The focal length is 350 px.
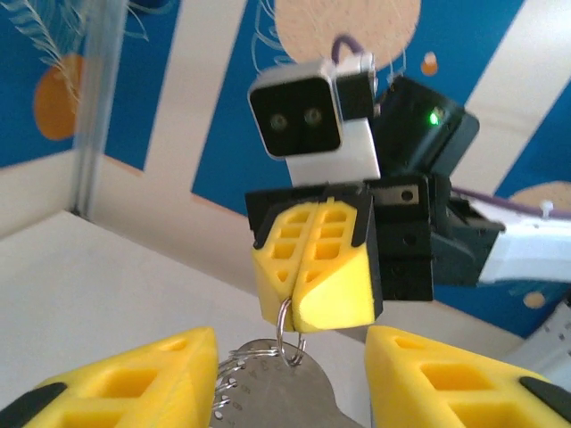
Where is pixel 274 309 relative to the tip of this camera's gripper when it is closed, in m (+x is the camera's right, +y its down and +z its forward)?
(-0.006, 0.002, 0.040)

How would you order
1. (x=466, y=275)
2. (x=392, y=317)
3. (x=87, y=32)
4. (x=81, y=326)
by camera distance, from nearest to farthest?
(x=466, y=275), (x=81, y=326), (x=87, y=32), (x=392, y=317)

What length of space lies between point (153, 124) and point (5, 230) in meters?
0.333

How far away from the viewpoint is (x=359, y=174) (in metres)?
0.202

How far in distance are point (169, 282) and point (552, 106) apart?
0.741 metres

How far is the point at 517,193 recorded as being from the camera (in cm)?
62.9

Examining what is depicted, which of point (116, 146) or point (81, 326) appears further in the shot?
point (116, 146)

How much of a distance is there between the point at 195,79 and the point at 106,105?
20.1cm

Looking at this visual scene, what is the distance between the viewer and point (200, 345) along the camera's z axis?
0.080m

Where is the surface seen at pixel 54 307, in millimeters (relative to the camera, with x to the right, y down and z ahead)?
(-357, 145, 536)

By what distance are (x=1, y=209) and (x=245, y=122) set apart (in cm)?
45.8

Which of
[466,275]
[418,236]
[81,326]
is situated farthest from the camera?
[81,326]

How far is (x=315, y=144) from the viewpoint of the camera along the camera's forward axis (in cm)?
18.2

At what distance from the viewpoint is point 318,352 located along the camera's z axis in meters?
0.657

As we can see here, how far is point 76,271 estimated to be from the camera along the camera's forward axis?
0.613m

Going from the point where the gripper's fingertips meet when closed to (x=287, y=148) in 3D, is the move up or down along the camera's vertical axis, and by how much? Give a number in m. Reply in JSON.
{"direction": "up", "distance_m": 0.069}

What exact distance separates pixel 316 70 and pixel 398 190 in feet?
0.247

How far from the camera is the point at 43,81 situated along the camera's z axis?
582 mm

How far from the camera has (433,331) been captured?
0.760 metres

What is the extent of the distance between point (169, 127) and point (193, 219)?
20.0 cm

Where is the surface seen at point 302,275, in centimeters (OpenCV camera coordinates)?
(0.6, 2.3, 13.1)

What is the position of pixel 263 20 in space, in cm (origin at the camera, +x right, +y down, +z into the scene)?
(-3.9, -33.5, 60.7)

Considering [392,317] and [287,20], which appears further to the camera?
[392,317]

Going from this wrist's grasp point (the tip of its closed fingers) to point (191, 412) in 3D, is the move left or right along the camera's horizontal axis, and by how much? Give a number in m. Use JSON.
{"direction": "left", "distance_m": 0.021}

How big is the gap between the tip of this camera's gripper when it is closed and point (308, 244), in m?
0.058

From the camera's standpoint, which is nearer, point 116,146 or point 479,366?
point 479,366

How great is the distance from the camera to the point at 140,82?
2.250 ft
